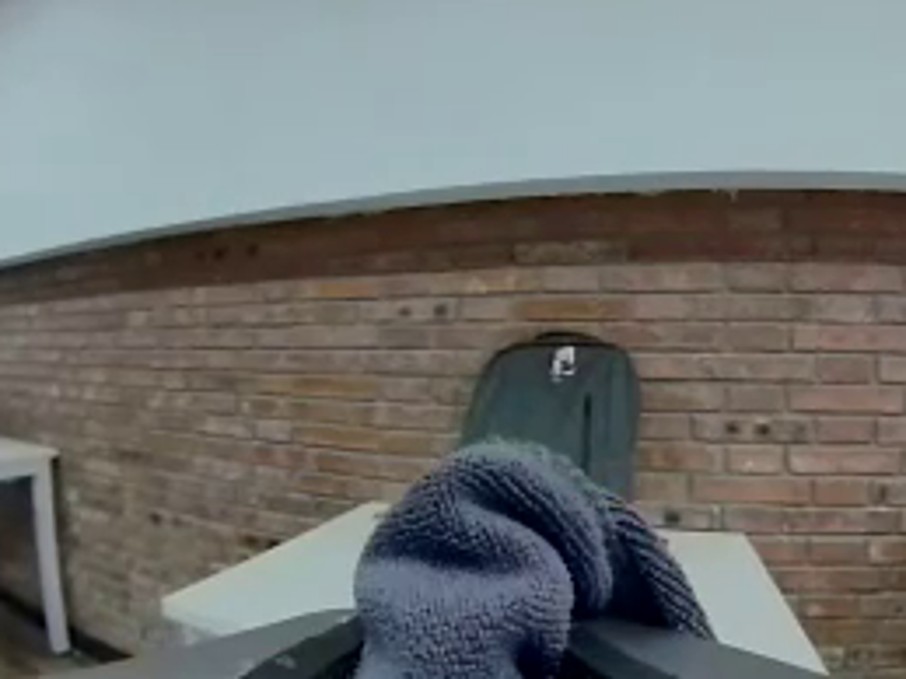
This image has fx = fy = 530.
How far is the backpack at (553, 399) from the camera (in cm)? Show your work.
Actual size ≈ 31.0 cm
Edges: (475, 375), (639, 427)
Apparent size = √((639 − 475)² + (427 − 375)²) = 172 px
Distance = focal length × actual size / apparent size = 530 × 31.0 / 172 = 95.5 cm
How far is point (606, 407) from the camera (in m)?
0.857
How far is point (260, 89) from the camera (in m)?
1.163
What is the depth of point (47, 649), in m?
1.548
